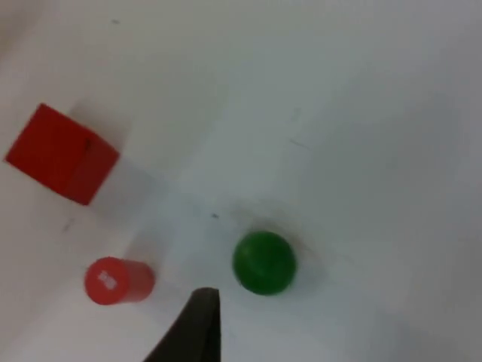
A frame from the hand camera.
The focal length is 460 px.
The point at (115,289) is 6.0 centimetres above the work surface.
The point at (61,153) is 5.0 centimetres above the work surface.
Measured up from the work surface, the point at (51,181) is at 4.9 centimetres.
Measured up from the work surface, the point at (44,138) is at 5.1 centimetres.
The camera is 34.3 centimetres above the work surface.
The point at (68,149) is 5.1 centimetres above the work surface.
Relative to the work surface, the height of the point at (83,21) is 0.0 centimetres.
